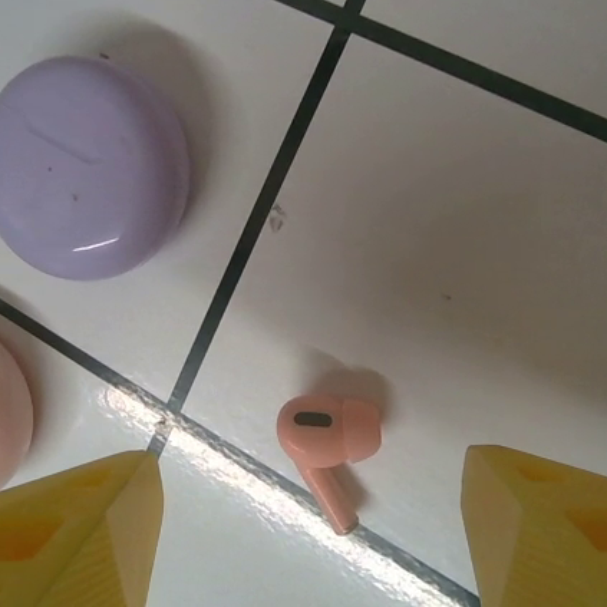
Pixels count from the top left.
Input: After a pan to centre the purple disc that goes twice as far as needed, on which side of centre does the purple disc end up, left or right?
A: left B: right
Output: B
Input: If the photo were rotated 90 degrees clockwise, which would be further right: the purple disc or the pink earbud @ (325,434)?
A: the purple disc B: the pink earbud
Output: A
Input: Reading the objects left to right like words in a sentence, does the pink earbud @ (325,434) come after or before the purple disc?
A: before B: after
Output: B
